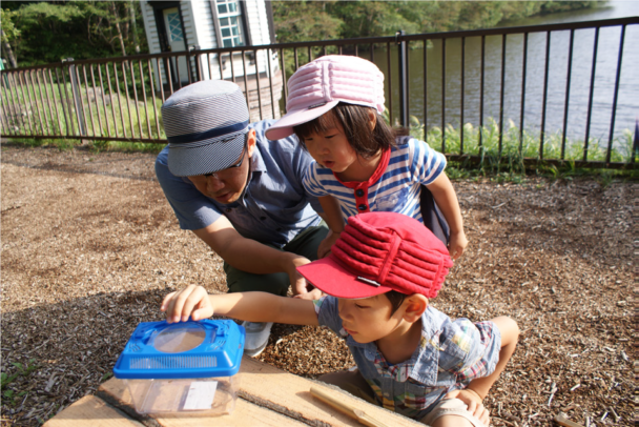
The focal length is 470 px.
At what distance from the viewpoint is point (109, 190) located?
16.4ft

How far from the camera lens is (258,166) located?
213 centimetres

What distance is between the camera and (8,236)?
13.2 feet

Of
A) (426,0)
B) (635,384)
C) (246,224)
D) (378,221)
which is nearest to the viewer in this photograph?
(378,221)

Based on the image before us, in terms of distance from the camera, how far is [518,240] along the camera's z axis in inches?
124

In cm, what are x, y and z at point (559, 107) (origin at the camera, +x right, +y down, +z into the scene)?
(593, -261, 1159)

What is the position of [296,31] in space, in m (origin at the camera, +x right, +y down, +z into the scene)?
(-1.26, -10.16, 26.14)

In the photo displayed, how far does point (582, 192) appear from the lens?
12.3 feet

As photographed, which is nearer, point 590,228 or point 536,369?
point 536,369

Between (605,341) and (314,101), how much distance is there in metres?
1.69

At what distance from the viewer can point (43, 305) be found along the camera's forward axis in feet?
9.44

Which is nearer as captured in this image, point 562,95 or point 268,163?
point 268,163

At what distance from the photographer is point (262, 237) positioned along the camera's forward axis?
244 centimetres

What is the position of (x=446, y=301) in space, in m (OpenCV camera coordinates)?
(0.70, 0.49, 2.61)

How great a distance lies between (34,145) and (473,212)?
6799 mm

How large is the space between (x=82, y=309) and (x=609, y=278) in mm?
3037

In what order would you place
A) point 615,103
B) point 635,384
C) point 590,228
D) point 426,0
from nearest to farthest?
1. point 635,384
2. point 590,228
3. point 615,103
4. point 426,0

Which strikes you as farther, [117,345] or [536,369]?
[117,345]

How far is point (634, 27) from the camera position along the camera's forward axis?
21859mm

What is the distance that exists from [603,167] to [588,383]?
2.67 m

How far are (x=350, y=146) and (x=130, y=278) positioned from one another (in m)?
2.06

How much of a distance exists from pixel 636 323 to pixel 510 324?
102 cm

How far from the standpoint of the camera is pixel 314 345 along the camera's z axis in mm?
2314
